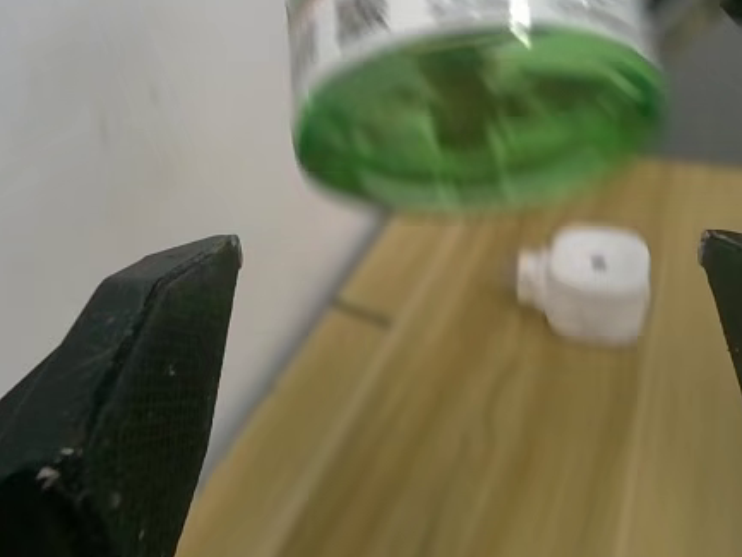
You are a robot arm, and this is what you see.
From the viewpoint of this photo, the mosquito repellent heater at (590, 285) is 360 mm away.
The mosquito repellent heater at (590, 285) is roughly 75 mm across.
